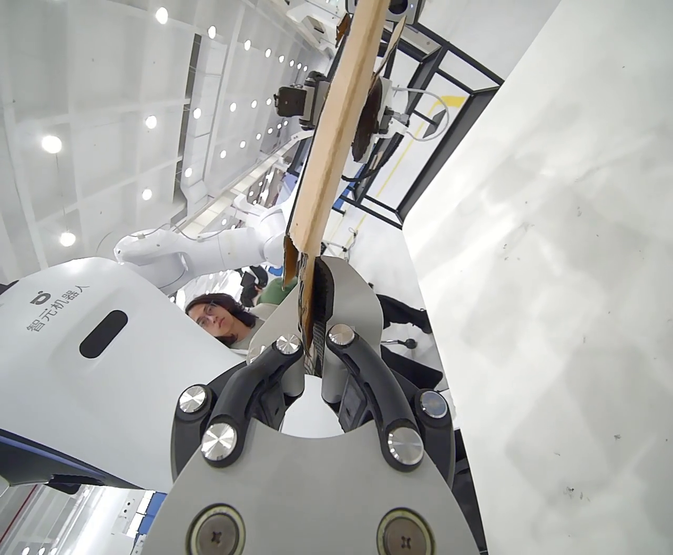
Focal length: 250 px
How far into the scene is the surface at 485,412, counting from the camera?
27.0 cm
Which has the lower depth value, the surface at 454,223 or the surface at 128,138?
the surface at 454,223
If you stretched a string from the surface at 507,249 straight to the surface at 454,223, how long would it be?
15.6 cm
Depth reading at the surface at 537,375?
23.4 cm
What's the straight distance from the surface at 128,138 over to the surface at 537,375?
441.2 cm
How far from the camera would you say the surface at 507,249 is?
33.3 cm
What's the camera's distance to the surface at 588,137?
27.1 cm
